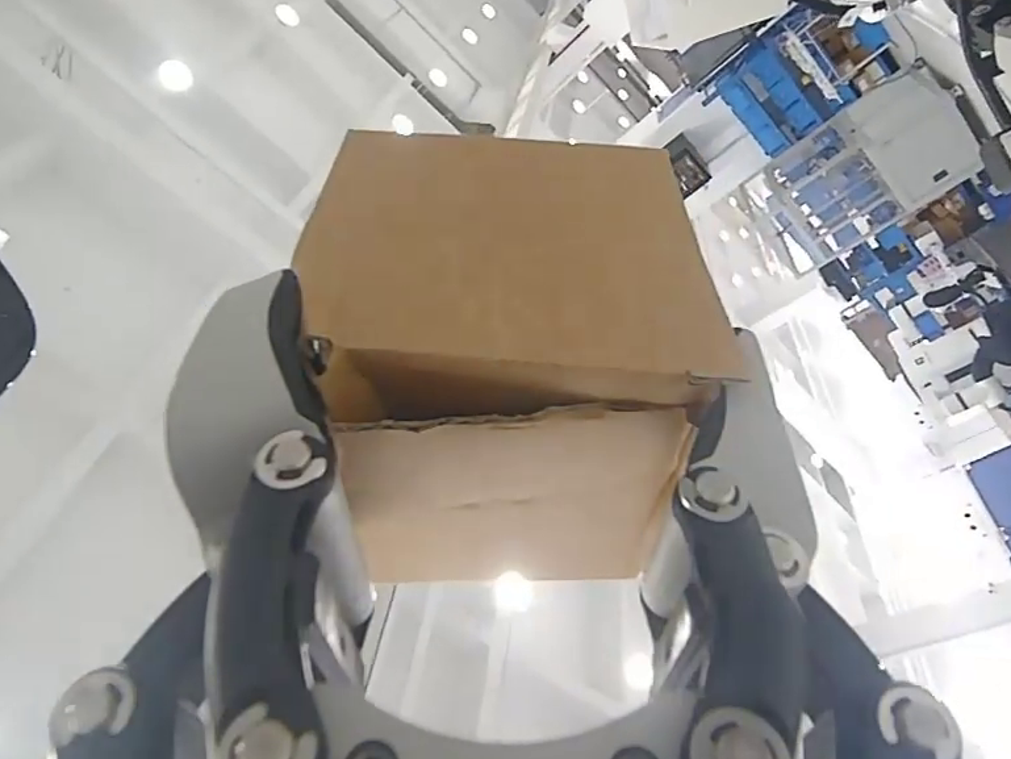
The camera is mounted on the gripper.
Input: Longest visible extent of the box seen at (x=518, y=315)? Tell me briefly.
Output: close to 0.101 metres
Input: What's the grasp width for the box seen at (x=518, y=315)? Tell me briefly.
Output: Just about 0.070 metres.
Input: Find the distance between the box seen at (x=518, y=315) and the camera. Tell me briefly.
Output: 0.114 metres from the camera.
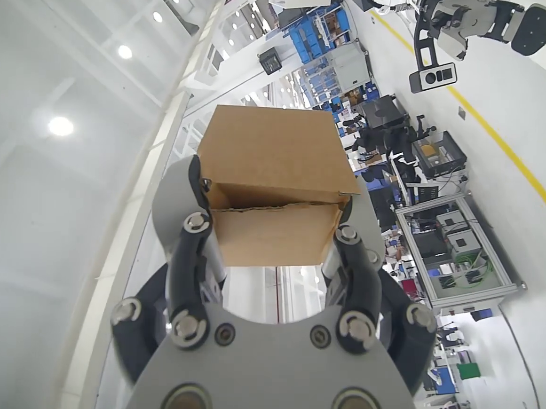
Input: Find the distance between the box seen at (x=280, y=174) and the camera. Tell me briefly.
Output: 0.109 metres from the camera.
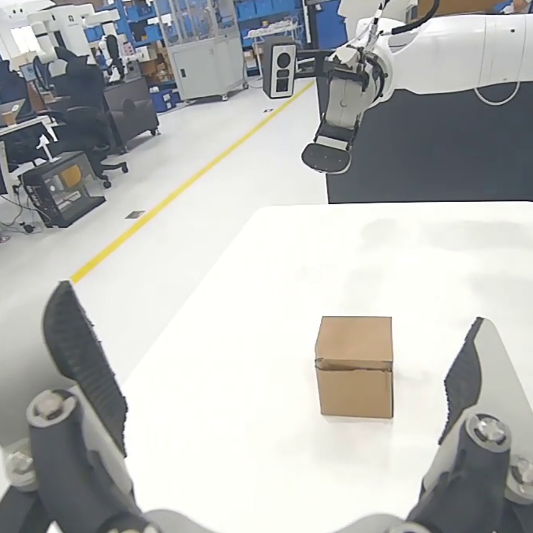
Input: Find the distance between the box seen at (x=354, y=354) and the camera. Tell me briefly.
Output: 0.381 metres from the camera.
